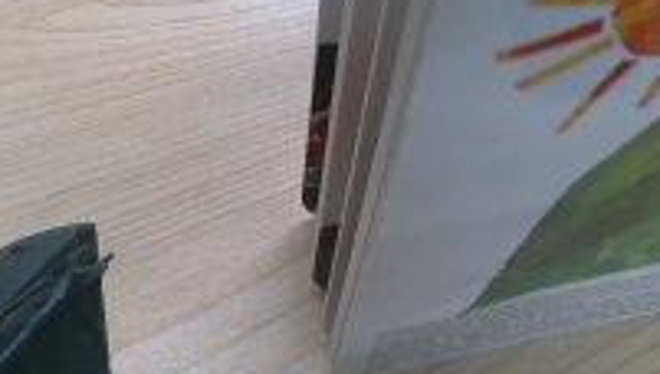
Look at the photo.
Prompt: depth of the surface at (x=238, y=149)
a. 18.4 cm
b. 12.0 cm
Response: a

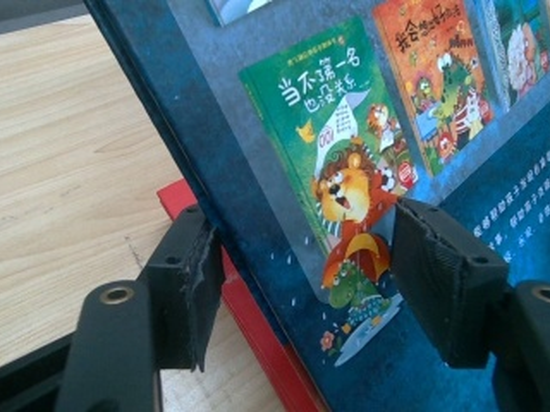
Prompt: depth of the surface at (x=351, y=67)
a. 9.0 cm
b. 35.4 cm
c. 17.9 cm
Response: a

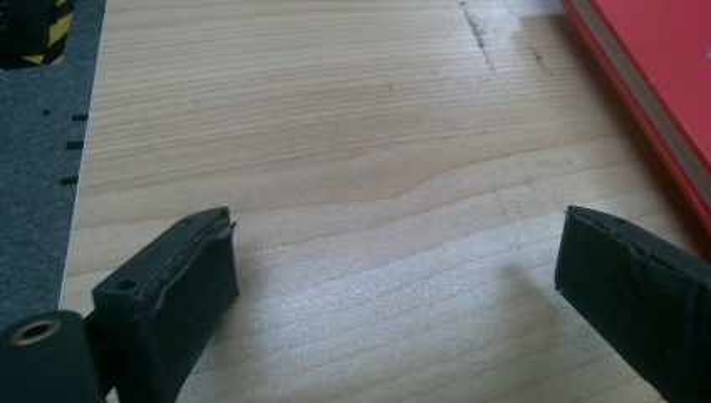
Prompt: depth of the surface at (x=71, y=167)
a. 79.9 cm
b. 158.6 cm
c. 624.3 cm
d. 314.7 cm
Response: a

